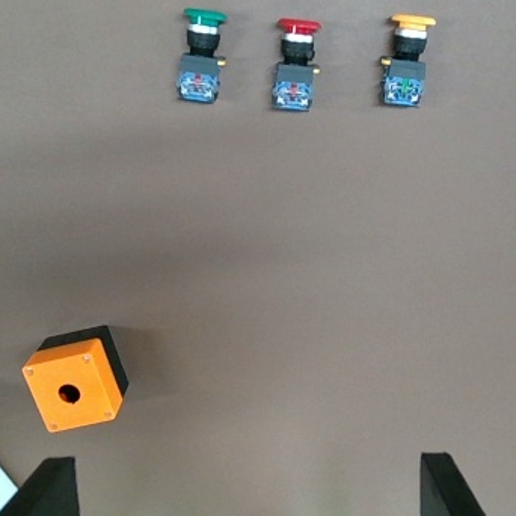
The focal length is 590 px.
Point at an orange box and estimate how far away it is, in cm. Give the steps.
Position in the image: (77, 379)
Edge pixels: (59, 335), (92, 422)
Apparent size = sqrt((92 - 59)^2 + (422 - 335)^2) = 93 px
True size: about 9.7 cm
Distance = focal length * true size / apparent size = 590 * 9.7 / 93 = 61.5 cm
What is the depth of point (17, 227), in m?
0.582
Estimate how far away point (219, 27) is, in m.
0.525
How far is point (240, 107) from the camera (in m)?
0.549
